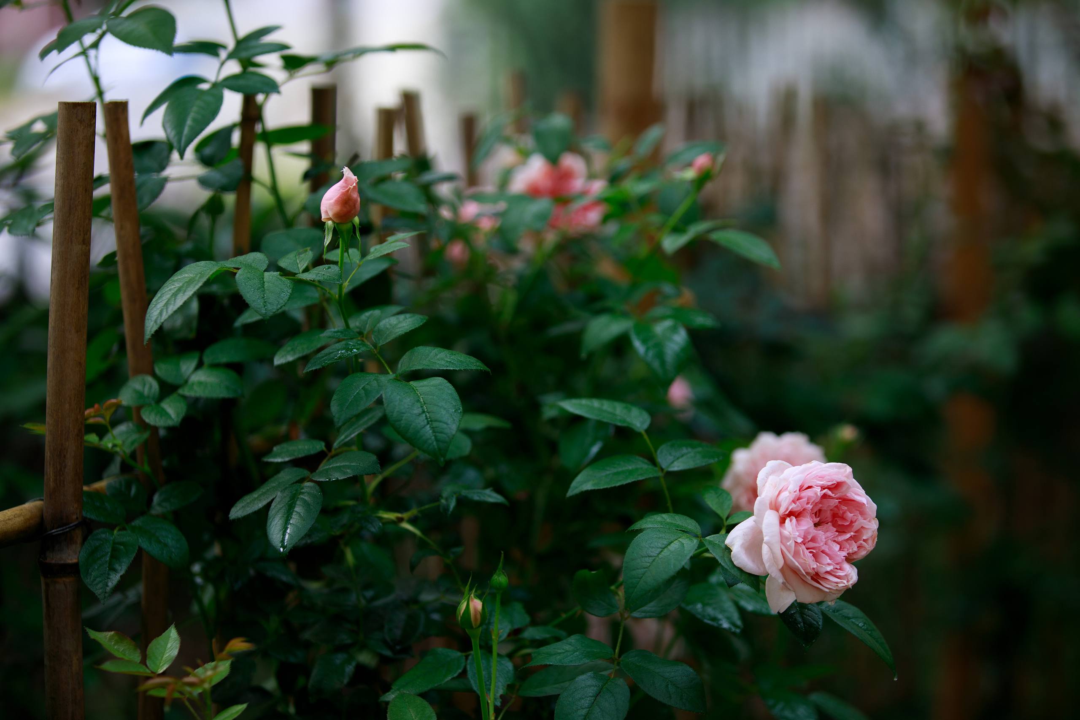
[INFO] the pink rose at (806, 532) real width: 0.081 meters.
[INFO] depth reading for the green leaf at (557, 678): 0.537 meters.
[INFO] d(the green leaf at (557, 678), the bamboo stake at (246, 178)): 0.395 meters.
